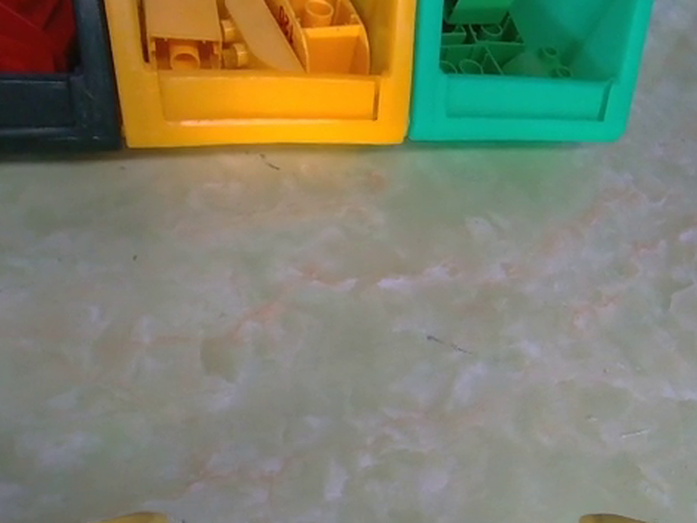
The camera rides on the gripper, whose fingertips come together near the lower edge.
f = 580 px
- Robot: what's my move to the orange bin @ [206, 73] in my own frame, on all axes?
(A) 6.8 cm left, 4.8 cm down and 17.9 cm forward (B) 6.8 cm right, 4.8 cm up and 17.9 cm forward (C) 6.8 cm left, 4.8 cm up and 17.9 cm forward (D) 6.8 cm right, 4.8 cm down and 17.9 cm forward
- (C)
